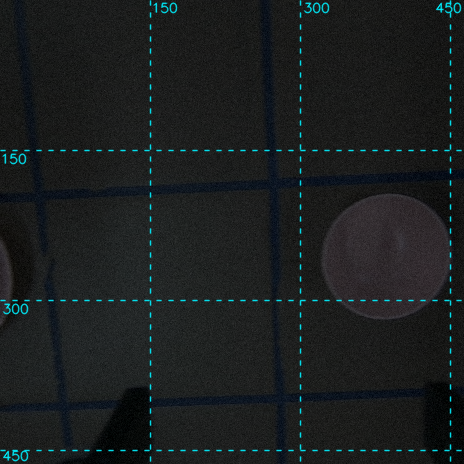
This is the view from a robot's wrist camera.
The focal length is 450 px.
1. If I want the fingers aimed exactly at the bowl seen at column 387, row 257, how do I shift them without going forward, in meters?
right 0.126 and up 0.001
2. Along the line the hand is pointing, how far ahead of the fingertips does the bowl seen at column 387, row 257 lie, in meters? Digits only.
0.307
